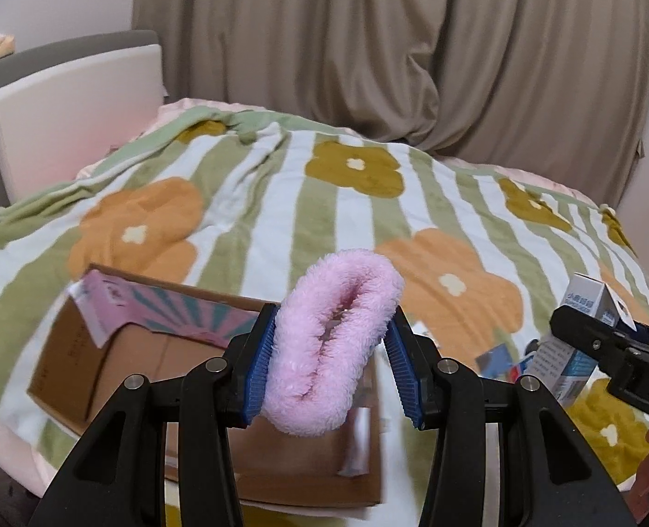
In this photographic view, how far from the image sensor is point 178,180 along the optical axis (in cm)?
46.6

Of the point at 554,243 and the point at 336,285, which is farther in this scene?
the point at 554,243

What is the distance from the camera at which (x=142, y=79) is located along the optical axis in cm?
63.3

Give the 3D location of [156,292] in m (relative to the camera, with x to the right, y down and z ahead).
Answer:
(-0.170, 0.032, 0.254)

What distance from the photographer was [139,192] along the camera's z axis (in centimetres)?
43.7

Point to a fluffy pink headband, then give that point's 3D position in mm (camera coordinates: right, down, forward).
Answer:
(333, 346), at (3, 29, 98)

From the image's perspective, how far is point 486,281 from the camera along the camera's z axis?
43.2 cm

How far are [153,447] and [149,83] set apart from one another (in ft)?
3.393

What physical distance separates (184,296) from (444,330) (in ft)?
1.072

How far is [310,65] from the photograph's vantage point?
0.807m

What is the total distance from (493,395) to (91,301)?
1.173 feet

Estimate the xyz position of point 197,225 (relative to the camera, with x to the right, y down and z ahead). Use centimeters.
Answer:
(-22.2, -6.4, 46.2)

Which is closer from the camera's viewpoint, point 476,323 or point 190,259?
point 476,323

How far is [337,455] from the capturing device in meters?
0.241

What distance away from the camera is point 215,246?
17.32 inches

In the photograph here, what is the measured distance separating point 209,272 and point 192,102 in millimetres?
719

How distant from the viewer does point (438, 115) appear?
31.47 inches

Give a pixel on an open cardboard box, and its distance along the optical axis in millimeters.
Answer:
(100, 360), 254 millimeters

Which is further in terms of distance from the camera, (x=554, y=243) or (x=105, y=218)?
(x=554, y=243)
